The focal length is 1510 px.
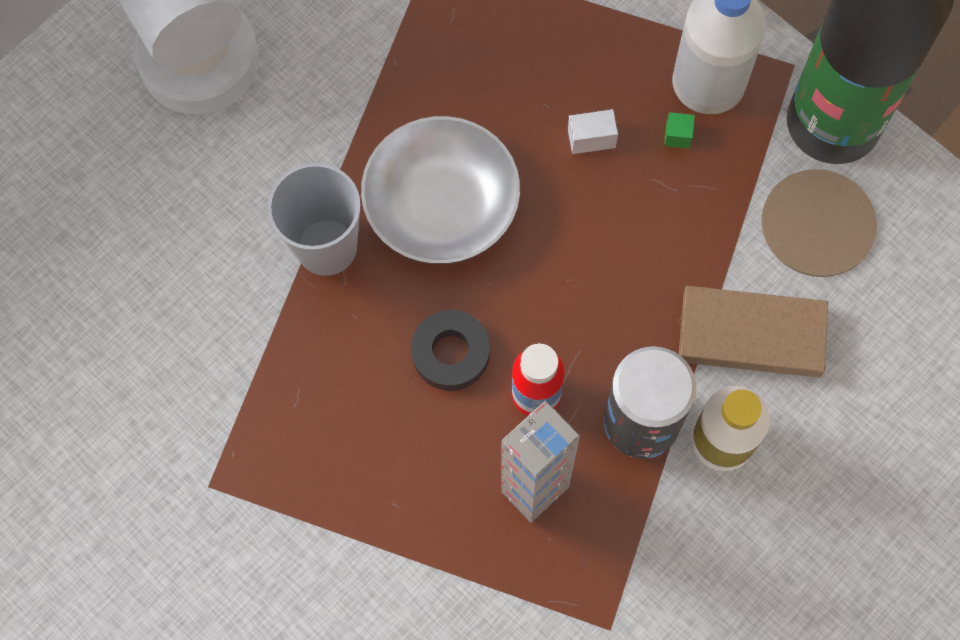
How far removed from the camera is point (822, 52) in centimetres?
124.7

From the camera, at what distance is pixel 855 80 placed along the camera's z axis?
1233 millimetres

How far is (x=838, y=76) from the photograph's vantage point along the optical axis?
4.078 feet

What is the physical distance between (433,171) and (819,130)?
1.137ft

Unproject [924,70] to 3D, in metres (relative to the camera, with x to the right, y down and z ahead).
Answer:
(0.622, -0.349, 2.116)

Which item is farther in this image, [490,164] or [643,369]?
[490,164]

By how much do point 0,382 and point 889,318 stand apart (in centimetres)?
78.6

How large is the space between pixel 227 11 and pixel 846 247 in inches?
22.89

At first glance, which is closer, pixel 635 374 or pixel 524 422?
pixel 524 422

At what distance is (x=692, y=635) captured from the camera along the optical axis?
1255 mm

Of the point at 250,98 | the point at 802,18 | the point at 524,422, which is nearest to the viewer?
the point at 524,422

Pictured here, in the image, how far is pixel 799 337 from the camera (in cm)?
131.1

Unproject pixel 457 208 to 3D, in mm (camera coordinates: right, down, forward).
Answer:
(-20, -101, 1370)

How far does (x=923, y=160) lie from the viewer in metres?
1.383

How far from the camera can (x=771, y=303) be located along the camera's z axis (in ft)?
4.333

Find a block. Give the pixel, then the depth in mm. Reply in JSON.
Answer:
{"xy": [679, 130], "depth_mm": 1369}

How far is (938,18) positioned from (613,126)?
314mm

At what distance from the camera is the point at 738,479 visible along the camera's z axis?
4.248ft
